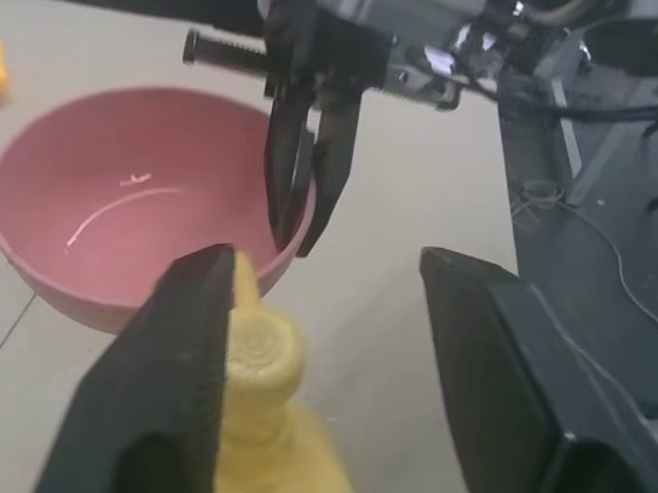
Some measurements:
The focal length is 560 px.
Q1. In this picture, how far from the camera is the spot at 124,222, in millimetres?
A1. Approximately 247 millimetres.

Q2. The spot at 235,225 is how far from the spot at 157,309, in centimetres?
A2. Approximately 19.8 centimetres.

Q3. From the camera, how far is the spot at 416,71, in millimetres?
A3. Approximately 234 millimetres.

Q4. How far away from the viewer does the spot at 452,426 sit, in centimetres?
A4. Approximately 8.6 centimetres.

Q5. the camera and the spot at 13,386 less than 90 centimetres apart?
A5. Yes.

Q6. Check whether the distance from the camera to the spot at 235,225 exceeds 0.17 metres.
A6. Yes.

